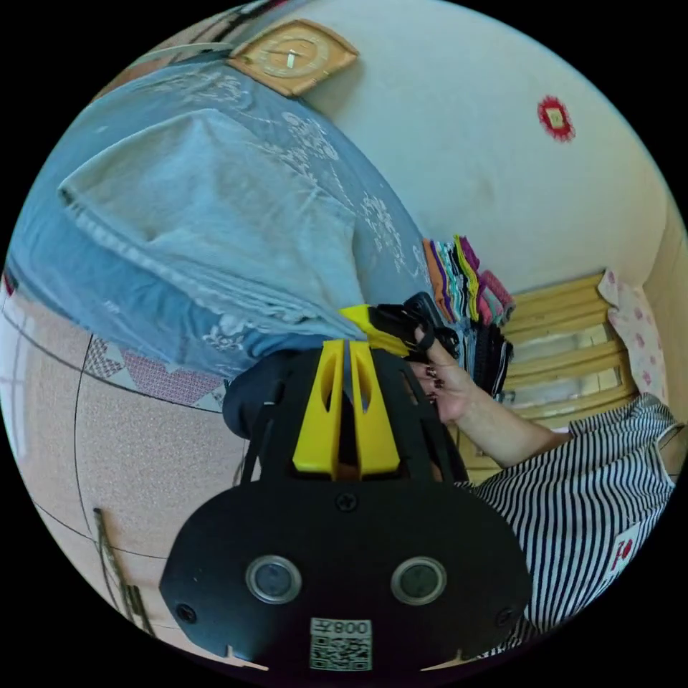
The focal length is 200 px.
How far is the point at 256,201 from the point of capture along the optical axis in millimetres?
356

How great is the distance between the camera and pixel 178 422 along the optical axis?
0.91 metres

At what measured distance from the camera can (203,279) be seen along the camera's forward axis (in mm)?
286

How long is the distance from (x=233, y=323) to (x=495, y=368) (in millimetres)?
2406

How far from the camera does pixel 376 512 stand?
0.149ft

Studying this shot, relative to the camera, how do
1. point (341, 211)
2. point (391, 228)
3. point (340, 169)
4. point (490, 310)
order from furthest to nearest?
1. point (490, 310)
2. point (391, 228)
3. point (340, 169)
4. point (341, 211)

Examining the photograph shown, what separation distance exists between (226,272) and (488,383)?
8.111 ft

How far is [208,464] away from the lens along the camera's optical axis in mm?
970

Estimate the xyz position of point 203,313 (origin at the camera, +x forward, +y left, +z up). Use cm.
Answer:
(35.3, 29.8, 7.8)

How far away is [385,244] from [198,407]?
148.8cm

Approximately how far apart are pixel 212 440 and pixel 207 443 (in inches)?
1.52

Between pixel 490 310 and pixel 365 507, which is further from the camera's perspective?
pixel 490 310

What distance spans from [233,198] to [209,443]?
130.3 centimetres

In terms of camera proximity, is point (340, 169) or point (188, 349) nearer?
point (188, 349)

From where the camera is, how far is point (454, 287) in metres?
1.61

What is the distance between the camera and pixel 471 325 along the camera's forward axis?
2.18 meters

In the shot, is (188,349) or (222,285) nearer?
(222,285)

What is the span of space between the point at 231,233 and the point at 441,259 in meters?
1.87

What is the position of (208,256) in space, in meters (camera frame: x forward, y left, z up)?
(0.278, 0.239, 0.163)

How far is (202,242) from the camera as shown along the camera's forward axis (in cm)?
26.5

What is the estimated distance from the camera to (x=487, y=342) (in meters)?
1.95

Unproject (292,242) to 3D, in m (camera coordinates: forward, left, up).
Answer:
(0.431, 0.130, 0.259)

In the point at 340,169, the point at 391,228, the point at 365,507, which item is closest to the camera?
the point at 365,507
